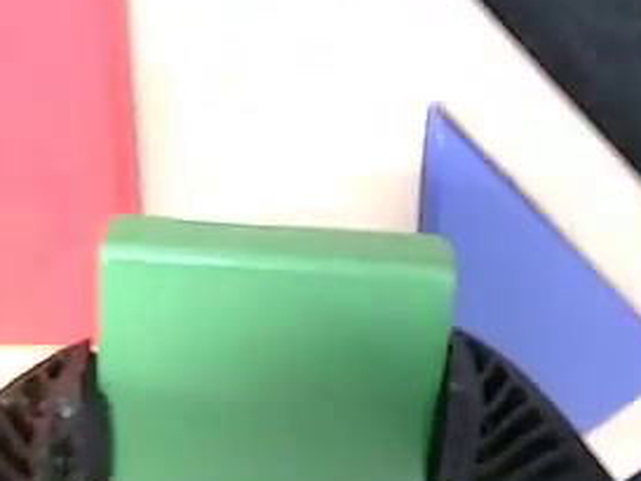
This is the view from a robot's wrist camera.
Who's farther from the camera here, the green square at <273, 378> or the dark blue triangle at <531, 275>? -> the dark blue triangle
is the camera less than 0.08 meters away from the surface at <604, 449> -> no
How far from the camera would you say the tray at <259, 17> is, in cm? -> about 12.8 centimeters
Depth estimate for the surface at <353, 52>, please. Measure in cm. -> about 13.0 centimeters
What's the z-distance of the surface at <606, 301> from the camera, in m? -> about 0.143 meters
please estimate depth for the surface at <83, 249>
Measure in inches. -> about 5.4 inches
